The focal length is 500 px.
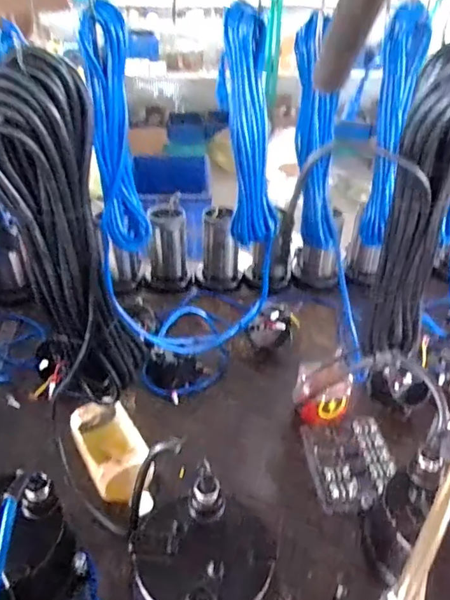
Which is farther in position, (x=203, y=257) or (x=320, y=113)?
(x=203, y=257)

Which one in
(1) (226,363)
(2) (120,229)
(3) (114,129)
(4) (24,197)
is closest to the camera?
(4) (24,197)

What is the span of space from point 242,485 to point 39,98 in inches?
26.29

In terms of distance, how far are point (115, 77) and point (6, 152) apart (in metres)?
0.367

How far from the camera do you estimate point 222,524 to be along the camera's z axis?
417 millimetres

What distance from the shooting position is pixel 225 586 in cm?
38.5

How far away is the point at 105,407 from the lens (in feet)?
2.862

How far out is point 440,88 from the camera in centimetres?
39.1

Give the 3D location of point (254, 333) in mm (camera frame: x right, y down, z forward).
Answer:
(65, 73, 1092)

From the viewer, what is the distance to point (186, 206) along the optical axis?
1.212 m

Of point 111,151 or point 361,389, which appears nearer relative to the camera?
point 111,151

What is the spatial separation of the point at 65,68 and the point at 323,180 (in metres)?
0.522

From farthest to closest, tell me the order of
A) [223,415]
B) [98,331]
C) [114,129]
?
[223,415] → [114,129] → [98,331]

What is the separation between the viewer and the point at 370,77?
0.886 meters

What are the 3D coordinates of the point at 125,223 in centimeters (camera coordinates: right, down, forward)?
(-16.3, -12.5, 82.3)

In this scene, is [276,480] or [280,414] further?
[280,414]

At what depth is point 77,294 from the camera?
47.5cm

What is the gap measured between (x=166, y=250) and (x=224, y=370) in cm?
34.1

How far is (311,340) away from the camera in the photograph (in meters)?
1.133

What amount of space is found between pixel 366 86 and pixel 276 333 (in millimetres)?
509

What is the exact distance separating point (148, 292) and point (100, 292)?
78.3 centimetres

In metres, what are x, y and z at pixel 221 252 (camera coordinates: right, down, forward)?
(-0.010, -0.119, 1.271)

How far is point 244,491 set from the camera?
0.816 m
